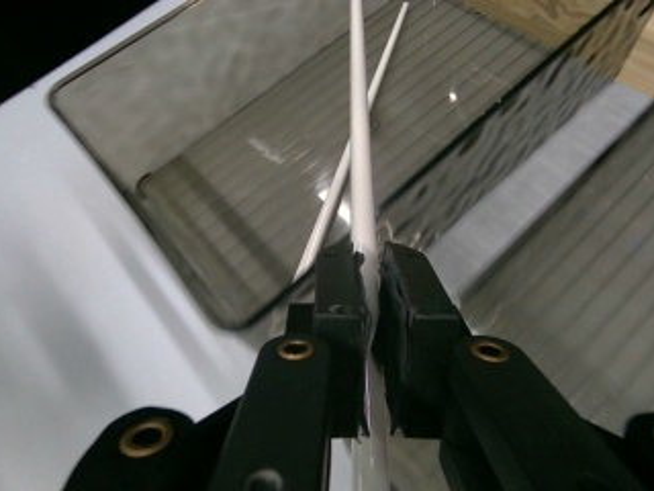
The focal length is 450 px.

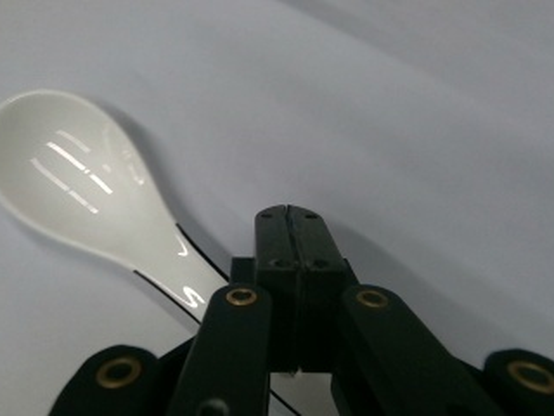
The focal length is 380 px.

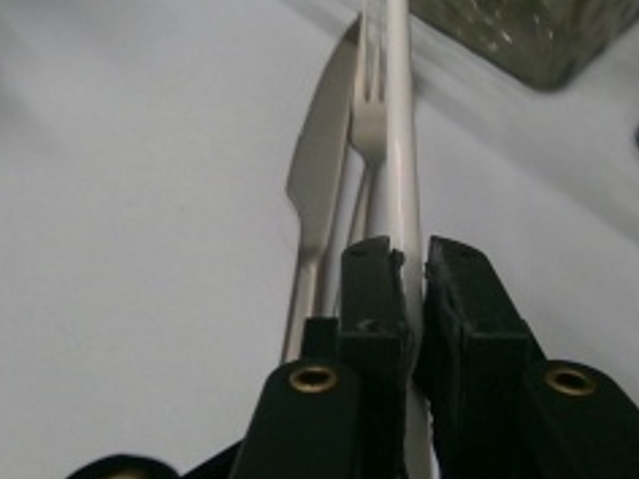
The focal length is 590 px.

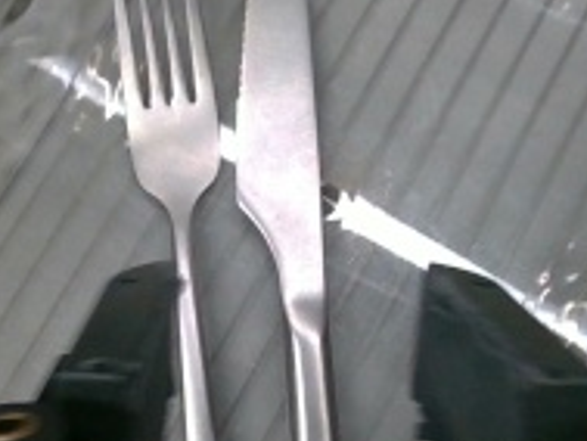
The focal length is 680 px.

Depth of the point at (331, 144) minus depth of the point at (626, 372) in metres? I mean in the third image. ~0.059 m.
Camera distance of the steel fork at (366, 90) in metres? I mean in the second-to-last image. ~0.241 m.
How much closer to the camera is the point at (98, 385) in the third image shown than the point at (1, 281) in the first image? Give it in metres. 0.046 m.
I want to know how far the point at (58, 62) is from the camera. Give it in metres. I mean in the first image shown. ~0.348 m.
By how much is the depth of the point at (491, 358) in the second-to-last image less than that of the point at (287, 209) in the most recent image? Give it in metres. 0.098 m.
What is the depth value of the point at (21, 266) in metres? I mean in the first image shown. ~0.255 m.
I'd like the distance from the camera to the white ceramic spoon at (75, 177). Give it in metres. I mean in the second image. ~0.101 m.
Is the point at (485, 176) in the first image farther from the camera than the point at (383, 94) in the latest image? Yes.
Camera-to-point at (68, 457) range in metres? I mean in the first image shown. ~0.205 m.
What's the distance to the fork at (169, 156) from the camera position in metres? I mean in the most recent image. ~0.171 m.
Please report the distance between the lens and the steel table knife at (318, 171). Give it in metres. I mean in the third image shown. ~0.225 m.
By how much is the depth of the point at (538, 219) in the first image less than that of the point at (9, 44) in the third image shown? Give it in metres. 0.085 m.
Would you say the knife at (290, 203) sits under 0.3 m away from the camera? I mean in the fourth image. Yes.
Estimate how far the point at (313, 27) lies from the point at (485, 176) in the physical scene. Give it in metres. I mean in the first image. ~0.152 m.
